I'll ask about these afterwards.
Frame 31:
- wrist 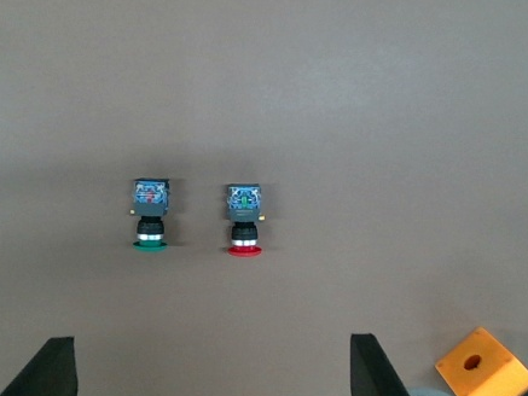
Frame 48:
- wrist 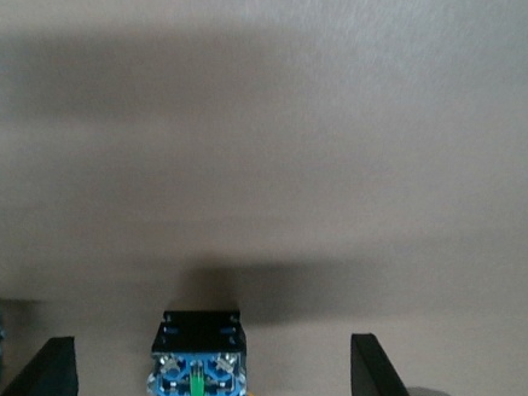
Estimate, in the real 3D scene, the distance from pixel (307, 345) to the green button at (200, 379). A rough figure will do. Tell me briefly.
I'd say 5cm.
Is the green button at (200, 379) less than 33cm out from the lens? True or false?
True
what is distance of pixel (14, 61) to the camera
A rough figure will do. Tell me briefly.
Depth: 17cm.
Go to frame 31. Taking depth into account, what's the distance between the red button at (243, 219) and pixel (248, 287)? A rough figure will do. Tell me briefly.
9cm or so.
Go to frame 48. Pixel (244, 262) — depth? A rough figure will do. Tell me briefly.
19cm, roughly.
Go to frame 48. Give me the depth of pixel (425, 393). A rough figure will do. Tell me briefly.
Pixel (425, 393) sits about 21cm away.
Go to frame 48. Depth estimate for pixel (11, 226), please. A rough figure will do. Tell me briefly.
About 18cm from the camera.
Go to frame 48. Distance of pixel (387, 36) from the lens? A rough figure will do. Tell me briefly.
Depth: 17cm.
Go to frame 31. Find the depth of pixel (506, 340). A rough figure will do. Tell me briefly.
Around 56cm.
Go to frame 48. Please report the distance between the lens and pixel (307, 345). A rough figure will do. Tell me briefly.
Pixel (307, 345) sits about 21cm away.
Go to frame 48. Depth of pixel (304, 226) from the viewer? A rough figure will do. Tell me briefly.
I'd say 19cm.
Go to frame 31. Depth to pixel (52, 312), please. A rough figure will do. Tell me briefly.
Maybe 55cm.
